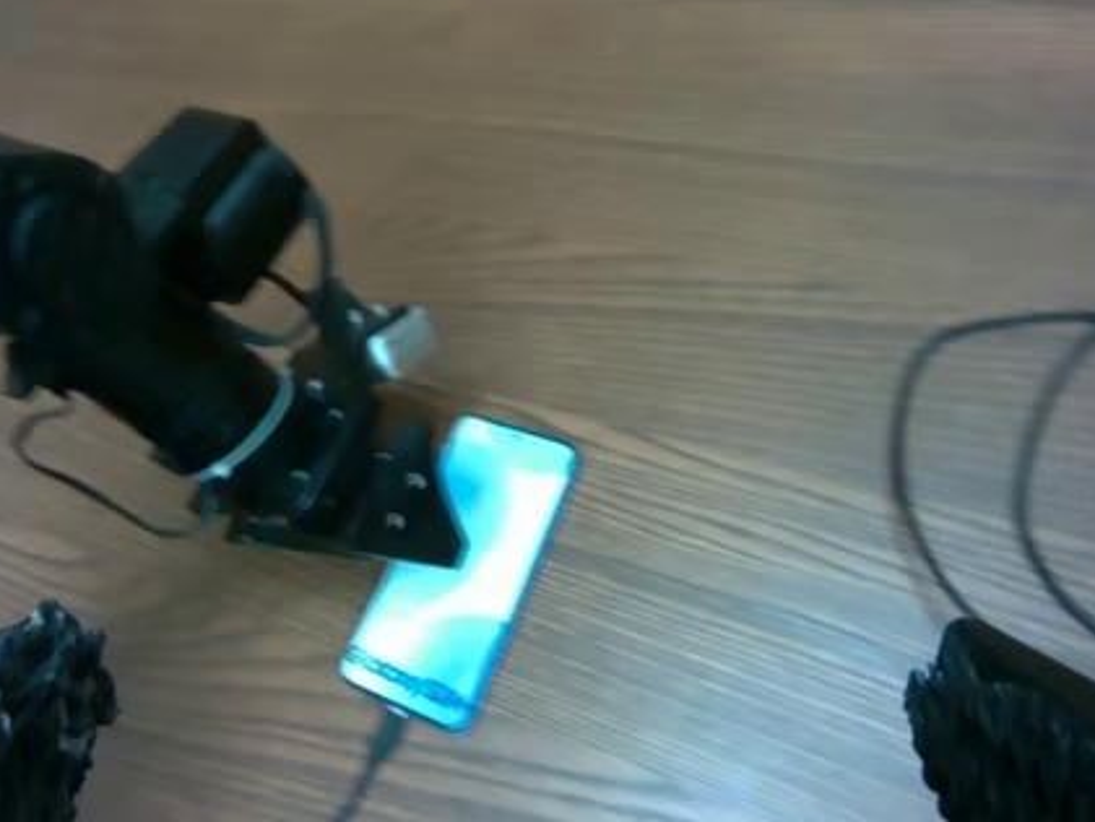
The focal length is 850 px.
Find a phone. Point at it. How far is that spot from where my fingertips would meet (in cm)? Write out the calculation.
Where the fingertips would meet: at (524, 660), depth ≈ 9.5 cm
Phone: at (438, 623), depth ≈ 43.2 cm
Ahead = object depth − fingertip depth = 43.2 − 9.5 = 33.7 cm
Right of the fingertips ≈ -4.5 cm
Down from the fingertips ≈ 10.5 cm
Total distance = √(ahead² + right² + down²) = √(33.7² + (-4.5)² + 10.5²) = 35.6 cm
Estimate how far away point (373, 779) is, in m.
0.408
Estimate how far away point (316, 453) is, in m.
0.365
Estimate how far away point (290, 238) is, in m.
0.363
